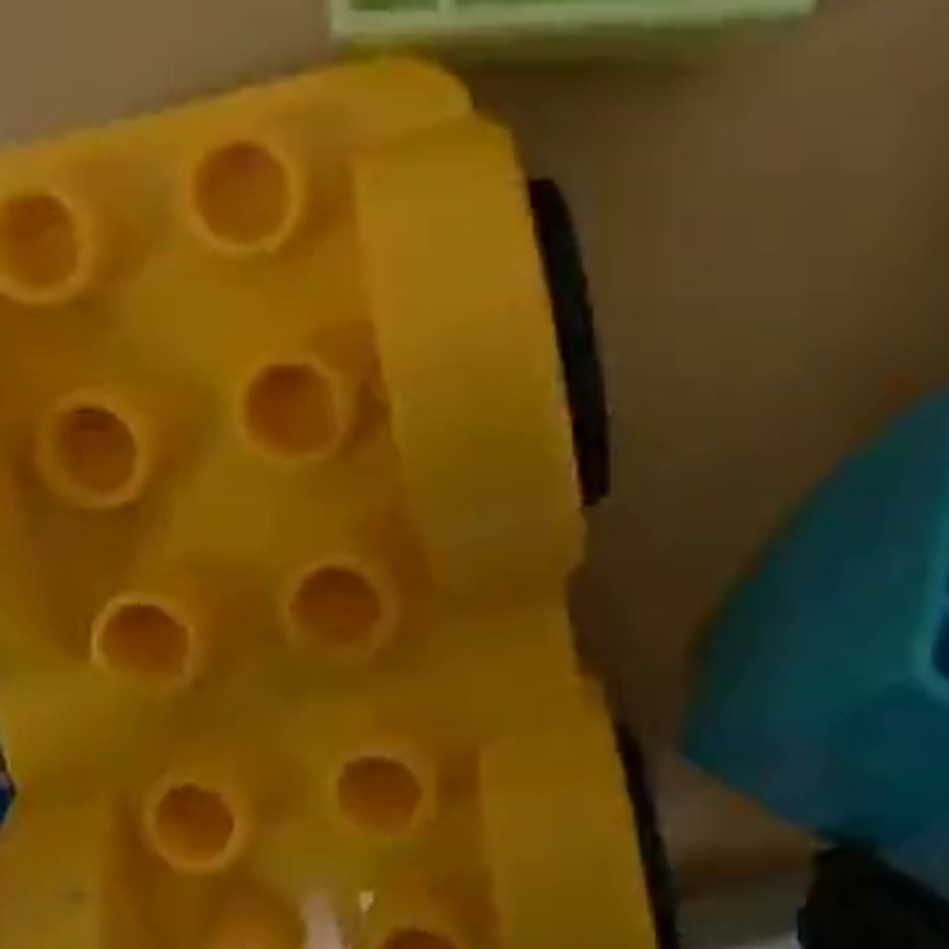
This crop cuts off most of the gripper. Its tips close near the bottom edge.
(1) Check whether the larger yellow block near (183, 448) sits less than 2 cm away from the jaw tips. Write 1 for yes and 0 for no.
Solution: 0
